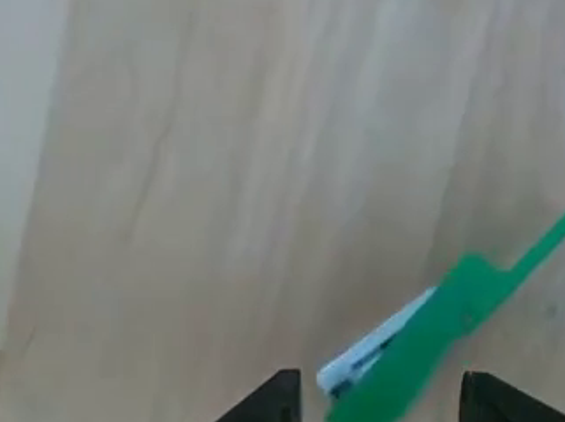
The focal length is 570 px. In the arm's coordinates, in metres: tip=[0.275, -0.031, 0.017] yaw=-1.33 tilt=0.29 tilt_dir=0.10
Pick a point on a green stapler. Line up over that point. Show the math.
Green stapler: pixel (435, 333)
Going straight down, the gripper lands at: (367, 370)
Error right in the image ≈ 0.015 m
Error up in the image ≈ 0.009 m
Image right, in the arm's axes = (cos(yaw), sin(yaw)) = (cos(-1.33), sin(-1.33)) = (0.238, -0.971)
Image up, in the arm's axes = (-sin(yaw), cos(yaw)) = (0.971, 0.238)
Move = error right · image right + error up · image up = 0.015 · (0.238, -0.971) + 0.009 · (0.971, 0.238) = (0.012, -0.012) m
Goal = tip + move = (0.275, -0.031) + (0.012, -0.012) = (0.287, -0.043) m
Distance to move = √(0.012² + (-0.012)²) = 0.017 m
Lined up before the move (within 0.02 m)? 0.017 < 0.02, so yes
